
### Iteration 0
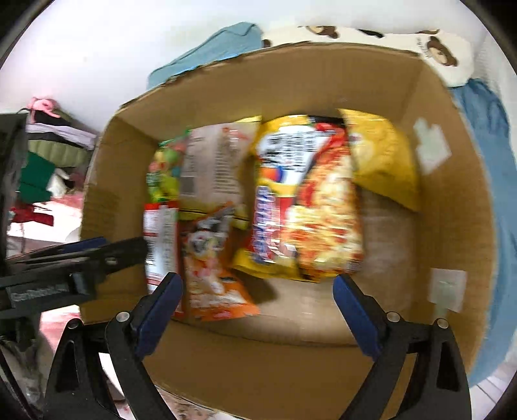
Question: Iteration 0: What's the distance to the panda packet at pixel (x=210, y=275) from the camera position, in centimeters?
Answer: Approx. 18.9 cm


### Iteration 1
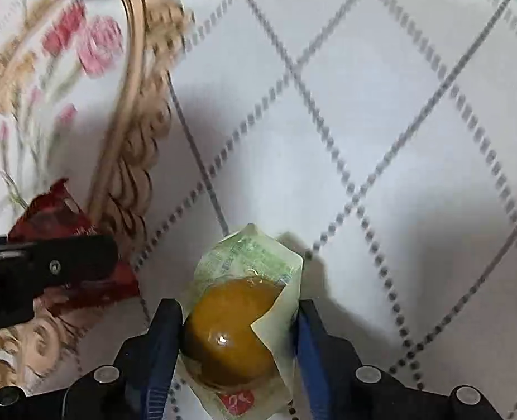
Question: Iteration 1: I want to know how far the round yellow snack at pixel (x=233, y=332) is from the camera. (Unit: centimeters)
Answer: Approx. 10.2 cm

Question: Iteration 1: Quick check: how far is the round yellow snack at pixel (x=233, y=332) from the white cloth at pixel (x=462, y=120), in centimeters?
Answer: Approx. 11.8 cm

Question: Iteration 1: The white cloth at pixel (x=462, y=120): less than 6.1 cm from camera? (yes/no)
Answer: No

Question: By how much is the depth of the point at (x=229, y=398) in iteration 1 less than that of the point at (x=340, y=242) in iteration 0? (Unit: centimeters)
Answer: 4.3 cm

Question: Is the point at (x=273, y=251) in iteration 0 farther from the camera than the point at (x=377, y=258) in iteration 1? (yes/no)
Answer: Yes

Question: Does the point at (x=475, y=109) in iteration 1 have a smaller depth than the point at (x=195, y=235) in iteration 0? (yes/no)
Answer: Yes

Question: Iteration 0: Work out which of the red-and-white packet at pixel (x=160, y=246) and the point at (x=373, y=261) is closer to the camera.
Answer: The point at (x=373, y=261)

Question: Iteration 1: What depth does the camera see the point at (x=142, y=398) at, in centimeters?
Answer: Approx. 6.8 cm

